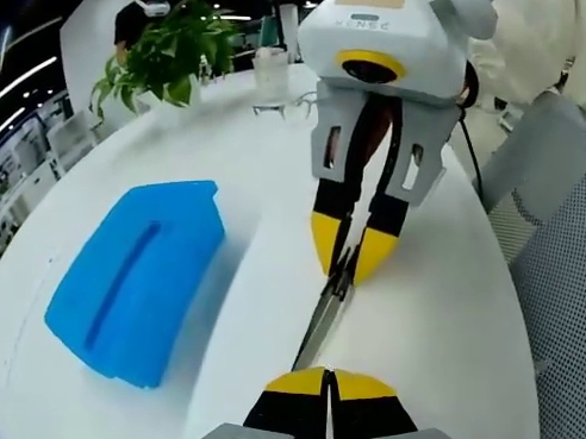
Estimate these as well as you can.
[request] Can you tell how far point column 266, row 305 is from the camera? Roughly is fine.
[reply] approximately 17 cm
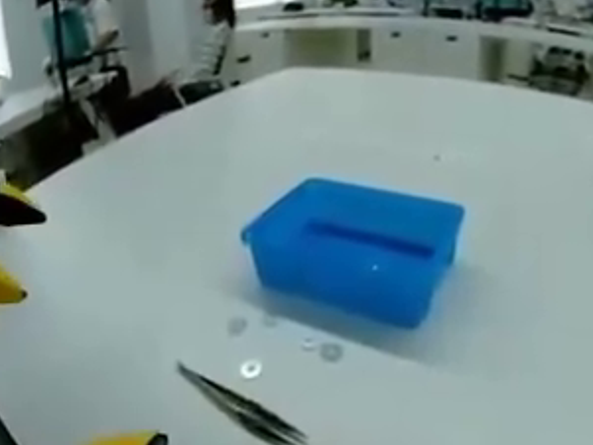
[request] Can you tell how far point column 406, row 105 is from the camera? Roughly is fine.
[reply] approximately 81 cm
